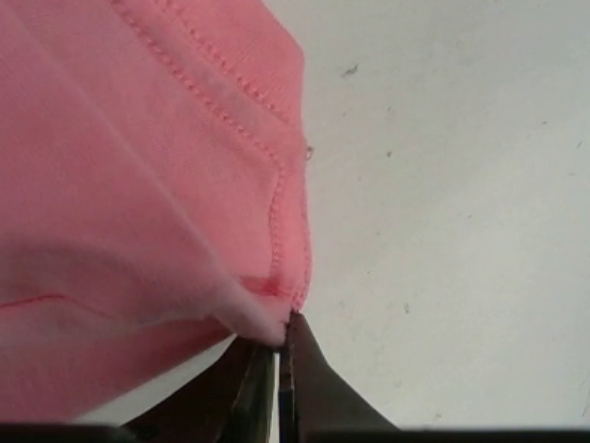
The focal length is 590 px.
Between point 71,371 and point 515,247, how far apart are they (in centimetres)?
15.7

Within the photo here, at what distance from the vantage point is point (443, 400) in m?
0.228

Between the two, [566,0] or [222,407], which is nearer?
[222,407]

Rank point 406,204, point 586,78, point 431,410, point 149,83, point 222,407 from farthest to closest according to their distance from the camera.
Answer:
point 431,410 → point 586,78 → point 406,204 → point 149,83 → point 222,407

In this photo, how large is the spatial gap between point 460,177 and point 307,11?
77 mm

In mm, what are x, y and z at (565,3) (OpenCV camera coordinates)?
(80, -65, 177)

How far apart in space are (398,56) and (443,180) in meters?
0.044

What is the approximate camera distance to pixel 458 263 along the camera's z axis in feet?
0.648

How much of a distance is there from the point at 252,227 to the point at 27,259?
49mm

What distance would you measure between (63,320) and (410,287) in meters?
0.106

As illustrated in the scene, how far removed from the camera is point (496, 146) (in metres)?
0.184

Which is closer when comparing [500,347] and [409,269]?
[409,269]

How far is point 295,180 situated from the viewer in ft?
0.458

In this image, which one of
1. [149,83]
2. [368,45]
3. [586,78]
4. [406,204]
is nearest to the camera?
[149,83]

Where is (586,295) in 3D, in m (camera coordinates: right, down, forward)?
(0.133, 0.034, 0.264)

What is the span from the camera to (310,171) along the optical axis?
14.6 centimetres

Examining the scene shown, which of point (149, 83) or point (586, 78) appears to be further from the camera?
point (586, 78)

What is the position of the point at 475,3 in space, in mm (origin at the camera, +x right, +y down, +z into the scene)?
(47, -57, 156)

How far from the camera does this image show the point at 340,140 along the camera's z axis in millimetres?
148

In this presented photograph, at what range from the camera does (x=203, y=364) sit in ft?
0.488

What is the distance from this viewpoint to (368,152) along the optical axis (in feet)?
0.509

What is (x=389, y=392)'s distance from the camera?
0.669 ft

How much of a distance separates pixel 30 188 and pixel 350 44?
77mm
